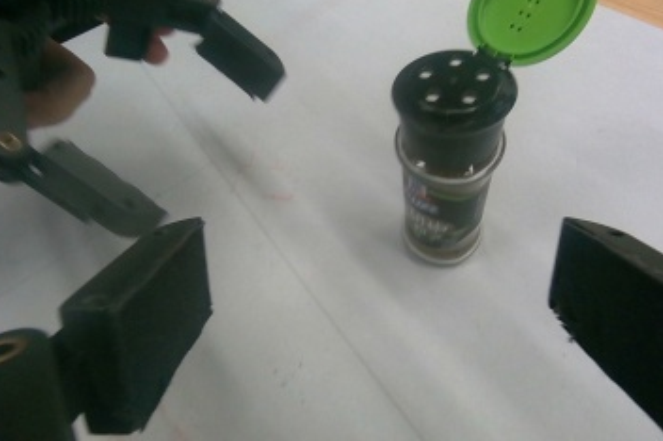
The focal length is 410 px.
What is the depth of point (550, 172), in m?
0.23
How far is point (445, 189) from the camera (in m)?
0.16
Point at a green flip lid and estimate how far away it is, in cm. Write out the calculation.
Pixel: (526, 21)
Edges: (468, 27), (582, 27)
Size in pixels = 582 − 468 = 114 px
Actual size ≈ 3.8 cm
Depth = focal length × actual size ÷ size in pixels = 410 × 3.8 ÷ 114 = 13.7 cm
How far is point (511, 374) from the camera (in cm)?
18.2
